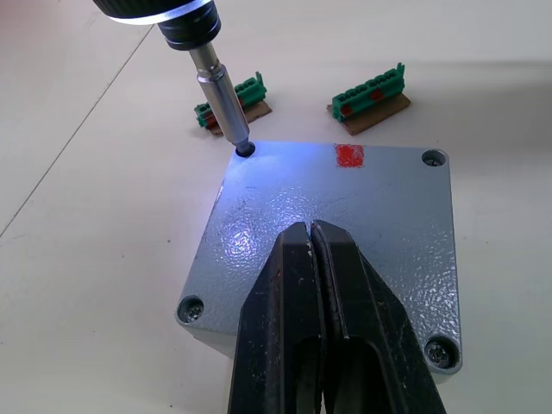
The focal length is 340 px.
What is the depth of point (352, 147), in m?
0.12
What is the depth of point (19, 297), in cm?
17.6
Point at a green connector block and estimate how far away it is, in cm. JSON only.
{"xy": [351, 103], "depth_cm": 19.8}
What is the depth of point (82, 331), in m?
0.16
